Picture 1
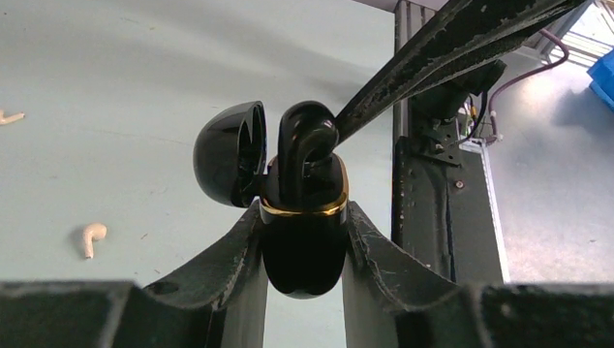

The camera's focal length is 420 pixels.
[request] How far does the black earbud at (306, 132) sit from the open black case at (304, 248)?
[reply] It comes to 2.9cm.
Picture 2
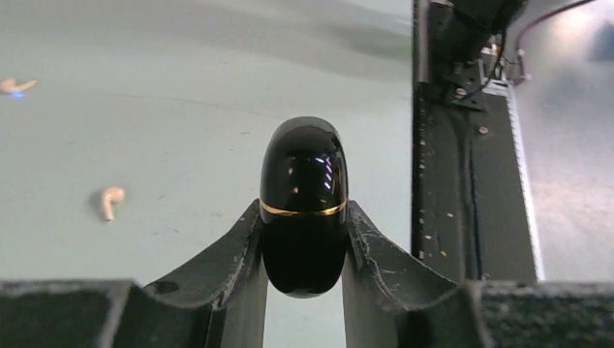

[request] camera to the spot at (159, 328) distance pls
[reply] It's about 4.6cm away.
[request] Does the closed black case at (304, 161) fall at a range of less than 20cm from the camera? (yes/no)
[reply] yes
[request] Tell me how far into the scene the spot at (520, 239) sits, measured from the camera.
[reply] 42.6cm, roughly.
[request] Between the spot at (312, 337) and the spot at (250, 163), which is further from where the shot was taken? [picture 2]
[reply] The spot at (250, 163), it's more distant.
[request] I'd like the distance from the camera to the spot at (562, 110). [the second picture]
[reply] About 54.1cm from the camera.
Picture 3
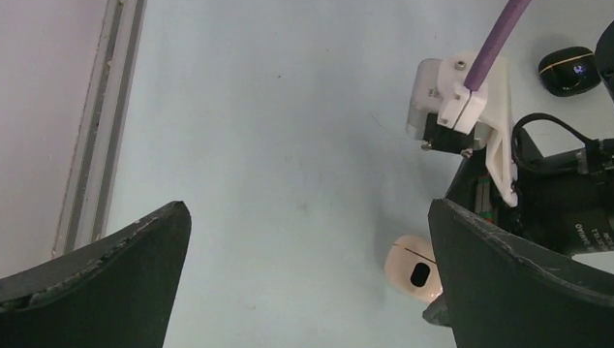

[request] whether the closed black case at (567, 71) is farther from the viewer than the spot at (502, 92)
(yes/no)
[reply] yes
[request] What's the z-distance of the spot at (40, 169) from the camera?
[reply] Its depth is about 37.5cm.
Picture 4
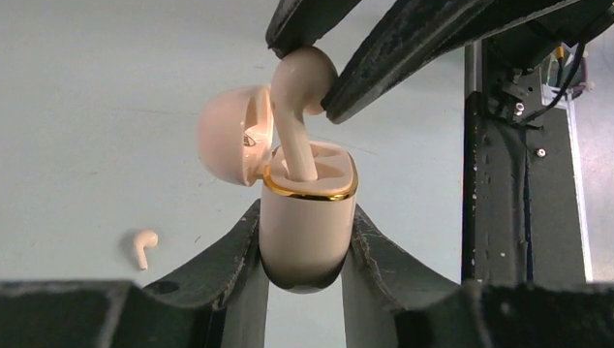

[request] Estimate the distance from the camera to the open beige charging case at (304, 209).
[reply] Approximately 9.2cm.
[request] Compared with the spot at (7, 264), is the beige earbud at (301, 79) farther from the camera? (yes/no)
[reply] no
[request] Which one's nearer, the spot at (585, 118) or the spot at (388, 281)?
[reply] The spot at (388, 281) is closest.
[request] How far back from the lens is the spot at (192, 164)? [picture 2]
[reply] It's about 41.6cm away.
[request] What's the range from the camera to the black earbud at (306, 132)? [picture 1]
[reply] The camera is 9.8cm from the black earbud at (306, 132).
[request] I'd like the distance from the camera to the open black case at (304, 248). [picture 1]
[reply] 10.3cm or so.
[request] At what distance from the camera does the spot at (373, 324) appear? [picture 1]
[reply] It's about 7.3cm away.
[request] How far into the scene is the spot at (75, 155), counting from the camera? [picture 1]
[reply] 42.4cm, roughly.
